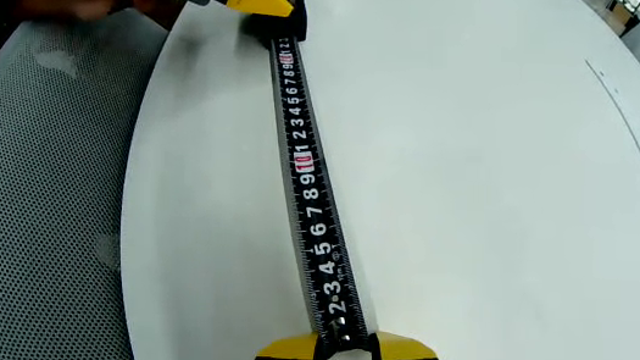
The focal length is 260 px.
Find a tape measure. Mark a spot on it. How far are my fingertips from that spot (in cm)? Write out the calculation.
Where the fingertips would meet: at (349, 332), depth ≈ 12.5 cm
Tape measure: at (318, 236), depth ≈ 13.1 cm
Ahead = object depth - fingertip depth = 13.1 - 12.5 = 0.6 cm
Right of the fingertips ≈ -1.5 cm
Down from the fingertips ≈ -5.1 cm
Distance = √(ahead² + right² + down²) = √(0.6² + (-1.5)² + (-5.1)²) = 5.3 cm
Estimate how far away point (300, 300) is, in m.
0.133
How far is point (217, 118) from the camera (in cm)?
17.0
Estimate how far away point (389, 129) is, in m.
0.162
